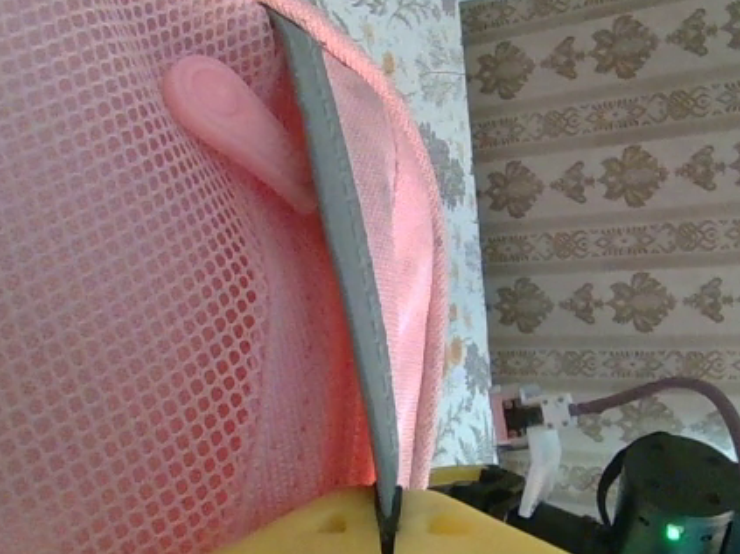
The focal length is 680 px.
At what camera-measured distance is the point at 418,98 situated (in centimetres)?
64.7

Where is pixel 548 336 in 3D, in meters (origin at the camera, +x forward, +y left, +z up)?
(0.819, -0.214, -0.071)

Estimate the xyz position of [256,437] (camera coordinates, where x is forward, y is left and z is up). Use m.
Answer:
(0.115, 0.019, -0.027)

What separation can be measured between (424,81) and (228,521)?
23.54 inches

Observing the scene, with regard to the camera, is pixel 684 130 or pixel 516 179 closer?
pixel 684 130

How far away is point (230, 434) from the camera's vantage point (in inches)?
4.49

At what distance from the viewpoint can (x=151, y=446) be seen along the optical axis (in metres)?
0.108

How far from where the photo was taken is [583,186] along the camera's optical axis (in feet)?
2.558

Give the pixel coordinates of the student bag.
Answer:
[20, 294]

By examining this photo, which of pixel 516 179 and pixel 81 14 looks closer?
pixel 81 14

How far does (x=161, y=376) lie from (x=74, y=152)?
0.039 m

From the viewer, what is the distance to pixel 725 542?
330mm

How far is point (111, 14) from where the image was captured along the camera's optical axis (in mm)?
112

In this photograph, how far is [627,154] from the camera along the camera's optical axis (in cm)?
75.4

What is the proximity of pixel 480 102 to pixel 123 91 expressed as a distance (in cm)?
75.9

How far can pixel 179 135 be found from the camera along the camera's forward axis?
117mm

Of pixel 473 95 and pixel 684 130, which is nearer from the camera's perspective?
pixel 684 130
